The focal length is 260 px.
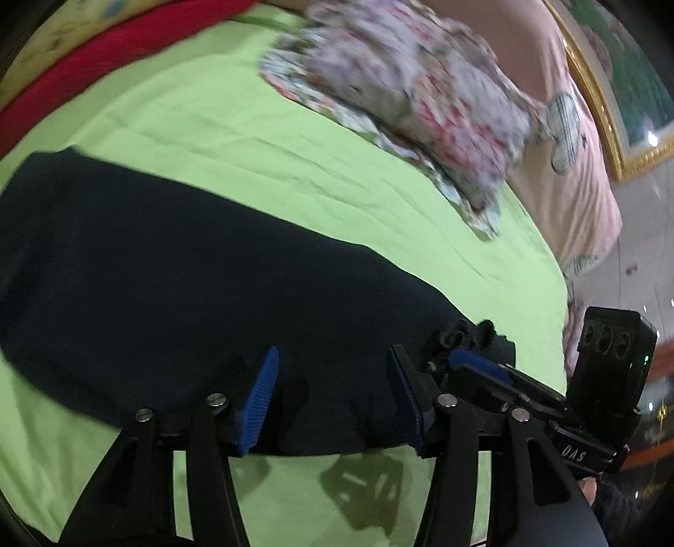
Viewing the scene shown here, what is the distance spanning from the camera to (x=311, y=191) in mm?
218

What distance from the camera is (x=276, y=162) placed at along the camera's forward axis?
0.675 feet

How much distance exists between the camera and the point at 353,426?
167mm

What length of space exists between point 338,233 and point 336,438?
165 millimetres

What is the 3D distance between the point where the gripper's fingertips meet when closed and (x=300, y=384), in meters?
0.040

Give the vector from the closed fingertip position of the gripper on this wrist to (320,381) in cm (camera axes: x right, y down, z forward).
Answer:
(-0.7, 2.8, 2.8)

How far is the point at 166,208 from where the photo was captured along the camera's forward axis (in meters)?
0.125

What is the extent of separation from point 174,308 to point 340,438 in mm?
138

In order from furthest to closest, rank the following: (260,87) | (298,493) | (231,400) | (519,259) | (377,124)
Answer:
(519,259)
(377,124)
(260,87)
(298,493)
(231,400)

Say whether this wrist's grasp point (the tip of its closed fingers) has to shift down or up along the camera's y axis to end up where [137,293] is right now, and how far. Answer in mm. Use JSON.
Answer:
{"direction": "up", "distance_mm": 29}

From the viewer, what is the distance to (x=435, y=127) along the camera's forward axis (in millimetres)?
278

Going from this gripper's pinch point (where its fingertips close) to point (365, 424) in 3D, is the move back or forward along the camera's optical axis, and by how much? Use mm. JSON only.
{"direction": "forward", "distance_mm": 42}

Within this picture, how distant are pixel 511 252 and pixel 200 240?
558 millimetres

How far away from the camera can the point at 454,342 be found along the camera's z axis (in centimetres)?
21.2

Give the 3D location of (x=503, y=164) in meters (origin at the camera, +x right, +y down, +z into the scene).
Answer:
(0.284, -0.196, 0.327)

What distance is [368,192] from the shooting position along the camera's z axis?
0.842ft

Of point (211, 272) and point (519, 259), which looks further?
point (519, 259)

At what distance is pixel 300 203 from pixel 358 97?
0.188m

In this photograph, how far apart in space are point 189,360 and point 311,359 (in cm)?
7.5

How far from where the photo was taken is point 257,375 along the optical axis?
8.9 centimetres

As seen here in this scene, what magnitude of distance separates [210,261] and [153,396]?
0.080 metres

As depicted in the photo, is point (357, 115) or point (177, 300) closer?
point (177, 300)

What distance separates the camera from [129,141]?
0.438ft

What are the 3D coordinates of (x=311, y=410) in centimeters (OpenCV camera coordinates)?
(-1.3, 8.2, 15.2)

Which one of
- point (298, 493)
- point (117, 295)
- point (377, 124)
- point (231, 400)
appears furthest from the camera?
point (377, 124)

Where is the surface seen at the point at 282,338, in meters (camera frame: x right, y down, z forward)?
(-0.029, 0.033, 0.151)

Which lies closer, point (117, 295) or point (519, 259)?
point (117, 295)
